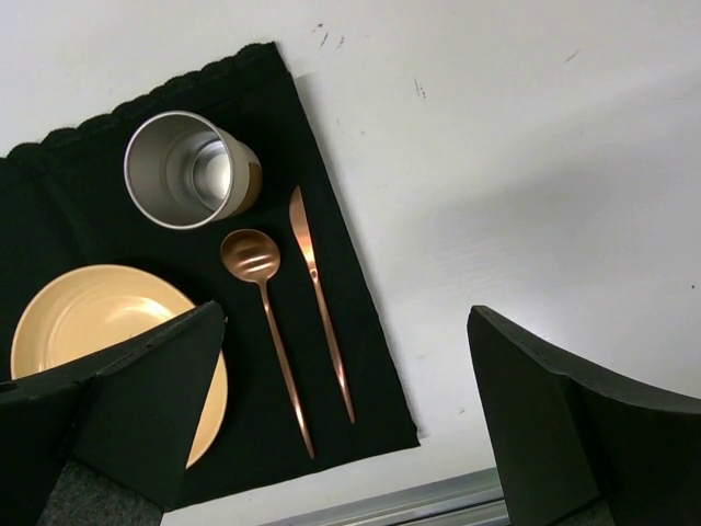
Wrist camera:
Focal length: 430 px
distance the cup at pixel (188, 173) and point (46, 156)
Measure in metres. Reply in plain English.

About 0.14 m, straight-line.

distance point (344, 357) and point (223, 126)
Measure in metres. Reply in plain English.

About 0.22 m, straight-line.

distance point (105, 274) and point (183, 277)
Measure in metres. Reply in plain English.

About 0.06 m, straight-line.

distance point (344, 329) and point (75, 336)
Measure in metres. Reply in plain English.

About 0.25 m, straight-line.

Find the depth of the cup at pixel (188, 173). Measure in metres. Reply in plain English.

It's roughly 0.35 m from the lens.

what is distance of point (46, 156) to the camera
Measure in metres. Reply in plain English.

Somewhere near 0.38 m.

How far back from the lens is point (105, 274), in metres? Reply in plain English.

I'd estimate 0.37 m.

